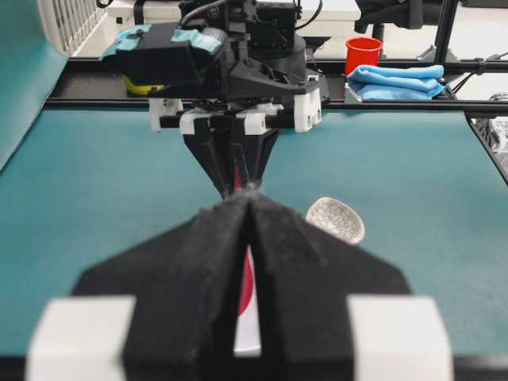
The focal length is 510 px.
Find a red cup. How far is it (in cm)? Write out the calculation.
Position in the image: (363, 54)
Opposite edges: (345, 56), (379, 56)
Apparent size = 379 - 345 = 34 px
Real size ≈ 5.8 cm
Distance = focal length * real size / apparent size = 510 * 5.8 / 34 = 87.0 cm
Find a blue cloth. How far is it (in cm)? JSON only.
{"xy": [397, 78], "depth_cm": 84.0}
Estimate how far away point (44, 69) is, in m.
0.80
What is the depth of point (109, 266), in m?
0.07
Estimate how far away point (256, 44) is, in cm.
60.8
